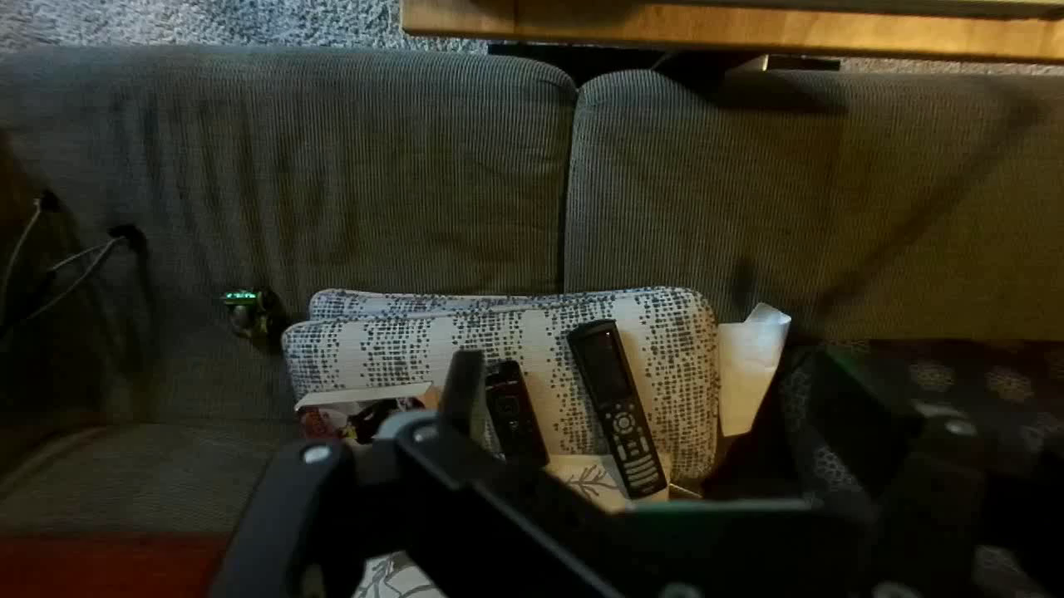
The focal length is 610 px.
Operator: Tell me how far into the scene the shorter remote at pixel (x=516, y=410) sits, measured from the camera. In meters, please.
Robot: 0.748 m
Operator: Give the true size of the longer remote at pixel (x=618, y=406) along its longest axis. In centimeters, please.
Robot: 22.2 cm
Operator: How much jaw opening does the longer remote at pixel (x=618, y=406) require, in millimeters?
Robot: 59 mm
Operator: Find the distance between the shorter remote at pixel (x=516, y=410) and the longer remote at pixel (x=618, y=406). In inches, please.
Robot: 4.9 in
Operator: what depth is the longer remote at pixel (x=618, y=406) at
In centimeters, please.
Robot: 74.1 cm
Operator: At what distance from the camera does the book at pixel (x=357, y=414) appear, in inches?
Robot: 30.3 in
